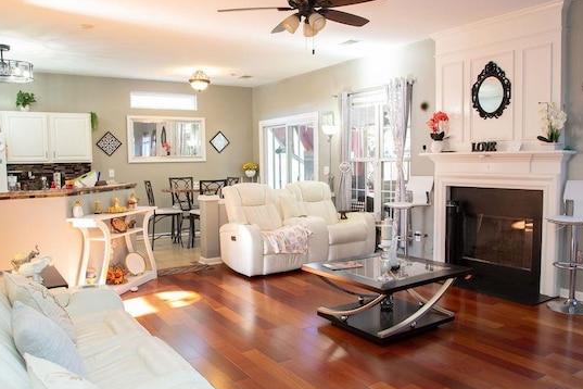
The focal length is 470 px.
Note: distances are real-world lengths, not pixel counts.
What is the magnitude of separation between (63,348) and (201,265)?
451 cm

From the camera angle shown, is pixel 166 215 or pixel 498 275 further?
pixel 166 215

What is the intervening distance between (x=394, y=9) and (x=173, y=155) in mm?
5612

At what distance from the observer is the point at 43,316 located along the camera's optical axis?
190cm

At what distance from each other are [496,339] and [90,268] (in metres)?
3.94

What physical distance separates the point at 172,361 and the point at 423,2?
3831 mm

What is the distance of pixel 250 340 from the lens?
3.62m

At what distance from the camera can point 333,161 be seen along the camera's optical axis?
297 inches

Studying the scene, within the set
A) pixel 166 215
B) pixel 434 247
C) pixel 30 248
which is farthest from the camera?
pixel 166 215

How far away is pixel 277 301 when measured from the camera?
182 inches

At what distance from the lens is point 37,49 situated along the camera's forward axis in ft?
20.3

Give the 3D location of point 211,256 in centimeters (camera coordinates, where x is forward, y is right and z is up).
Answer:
(644, -108, -84)

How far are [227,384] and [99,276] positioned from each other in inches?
107

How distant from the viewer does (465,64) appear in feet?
17.3

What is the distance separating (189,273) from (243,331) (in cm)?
222

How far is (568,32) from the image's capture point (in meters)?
4.40

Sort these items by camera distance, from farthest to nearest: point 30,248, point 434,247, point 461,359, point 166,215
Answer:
point 166,215 → point 434,247 → point 30,248 → point 461,359

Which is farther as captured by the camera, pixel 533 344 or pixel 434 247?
pixel 434 247

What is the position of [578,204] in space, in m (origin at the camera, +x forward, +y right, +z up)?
(4.32, 2.68, -0.10)

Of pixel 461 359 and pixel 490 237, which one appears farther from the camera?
pixel 490 237

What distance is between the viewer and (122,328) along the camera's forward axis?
2.61 metres

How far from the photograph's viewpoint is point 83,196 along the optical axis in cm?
501

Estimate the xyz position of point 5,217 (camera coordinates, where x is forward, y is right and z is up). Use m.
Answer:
(4.45, -2.61, -0.21)
